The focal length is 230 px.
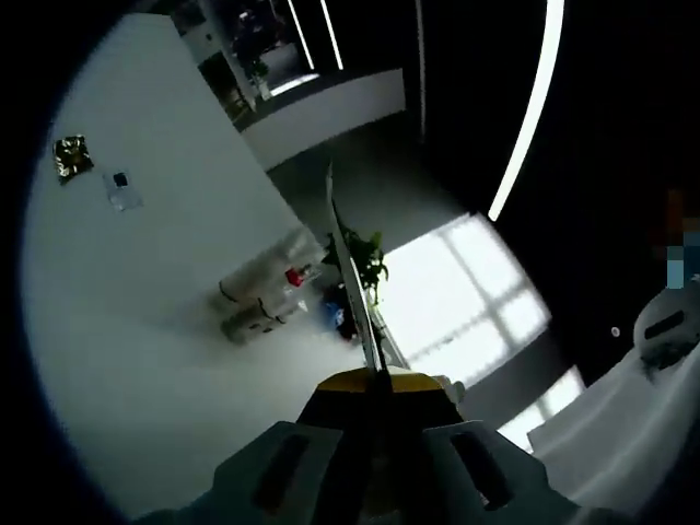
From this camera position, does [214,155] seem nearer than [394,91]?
Yes

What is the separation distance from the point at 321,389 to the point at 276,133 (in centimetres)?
286.8

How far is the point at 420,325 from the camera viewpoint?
233.2 cm

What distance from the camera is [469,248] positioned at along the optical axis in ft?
8.40

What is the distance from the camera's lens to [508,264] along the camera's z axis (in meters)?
2.44

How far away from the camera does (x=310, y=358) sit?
541 millimetres

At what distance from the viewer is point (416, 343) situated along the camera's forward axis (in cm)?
227.0

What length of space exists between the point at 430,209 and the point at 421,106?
138.2 cm

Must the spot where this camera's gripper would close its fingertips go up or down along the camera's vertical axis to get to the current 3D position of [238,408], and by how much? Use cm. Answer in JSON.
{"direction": "down", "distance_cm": 12.5}

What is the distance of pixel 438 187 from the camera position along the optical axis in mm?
2871

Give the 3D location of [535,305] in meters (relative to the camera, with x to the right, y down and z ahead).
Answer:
(1.910, 0.430, 2.224)

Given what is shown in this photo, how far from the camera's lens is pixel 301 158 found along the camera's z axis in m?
3.23

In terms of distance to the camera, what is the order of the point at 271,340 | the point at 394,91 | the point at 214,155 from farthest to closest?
the point at 394,91
the point at 214,155
the point at 271,340

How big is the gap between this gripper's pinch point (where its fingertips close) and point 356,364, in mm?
922

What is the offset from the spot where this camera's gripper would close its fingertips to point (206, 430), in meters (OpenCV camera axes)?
(-0.169, 0.115, 0.021)

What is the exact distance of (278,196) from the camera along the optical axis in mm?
1131

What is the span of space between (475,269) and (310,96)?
106.63 inches

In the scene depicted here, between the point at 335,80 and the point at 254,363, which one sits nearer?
the point at 254,363

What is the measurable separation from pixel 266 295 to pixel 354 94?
109.79 inches

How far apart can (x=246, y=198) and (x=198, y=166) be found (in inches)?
10.23

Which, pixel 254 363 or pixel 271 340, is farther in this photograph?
pixel 271 340

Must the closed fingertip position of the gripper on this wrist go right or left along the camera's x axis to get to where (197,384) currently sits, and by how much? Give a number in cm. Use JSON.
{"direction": "left", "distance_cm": 19.1}

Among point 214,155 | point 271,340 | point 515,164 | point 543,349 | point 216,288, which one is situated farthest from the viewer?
point 543,349

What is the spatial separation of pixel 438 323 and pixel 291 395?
214.9cm

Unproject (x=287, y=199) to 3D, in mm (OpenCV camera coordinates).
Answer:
(-1213, -978, 2994)

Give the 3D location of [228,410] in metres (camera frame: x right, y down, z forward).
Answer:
(-0.173, 0.168, 0.196)

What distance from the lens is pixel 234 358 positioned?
0.27 metres
